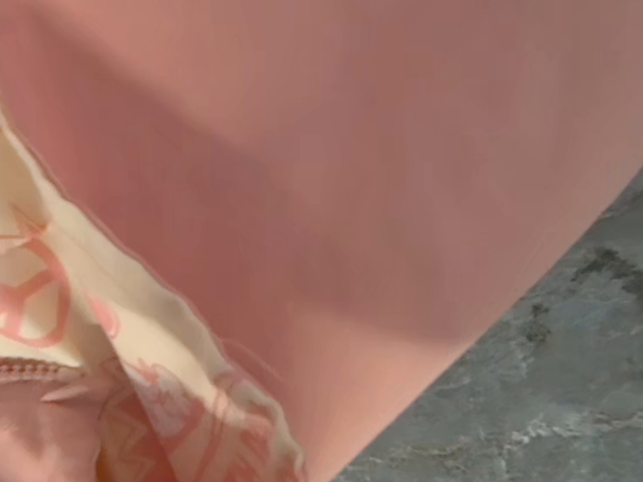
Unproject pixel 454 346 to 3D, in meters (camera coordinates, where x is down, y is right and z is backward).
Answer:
(0.025, 0.030, -0.158)

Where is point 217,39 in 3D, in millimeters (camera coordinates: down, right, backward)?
(-44, -25, -135)

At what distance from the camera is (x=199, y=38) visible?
0.441 ft

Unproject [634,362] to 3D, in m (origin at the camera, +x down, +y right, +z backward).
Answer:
(0.029, 0.075, -0.174)

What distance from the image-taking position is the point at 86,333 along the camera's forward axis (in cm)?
13.5

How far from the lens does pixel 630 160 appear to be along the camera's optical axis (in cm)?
16.7

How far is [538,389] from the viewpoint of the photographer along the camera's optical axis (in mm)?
171

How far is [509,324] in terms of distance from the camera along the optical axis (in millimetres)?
168

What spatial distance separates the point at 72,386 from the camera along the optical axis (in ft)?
0.447

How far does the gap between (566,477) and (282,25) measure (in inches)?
5.16

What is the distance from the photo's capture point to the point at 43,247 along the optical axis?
0.419 ft

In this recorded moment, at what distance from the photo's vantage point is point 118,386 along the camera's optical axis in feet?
0.454

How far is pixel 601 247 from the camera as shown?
17.0 centimetres
